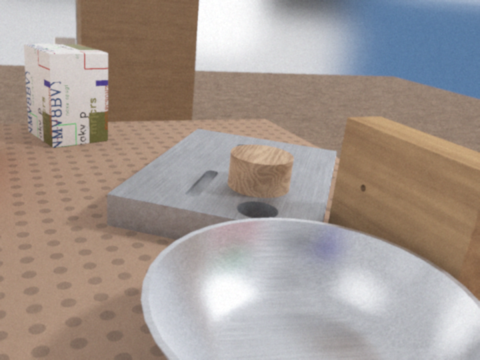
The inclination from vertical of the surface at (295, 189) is 90 deg.
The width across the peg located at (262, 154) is 5 cm.
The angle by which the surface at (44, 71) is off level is 90 deg.
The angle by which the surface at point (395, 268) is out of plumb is 34 deg.
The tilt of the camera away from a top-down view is 69 deg.
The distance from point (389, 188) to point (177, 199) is 14 cm.
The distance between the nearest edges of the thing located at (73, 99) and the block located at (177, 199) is 9 cm.
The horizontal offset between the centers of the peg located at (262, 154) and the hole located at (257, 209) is 5 cm.
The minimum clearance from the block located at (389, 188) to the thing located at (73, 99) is 28 cm.
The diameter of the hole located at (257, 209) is 3 cm.
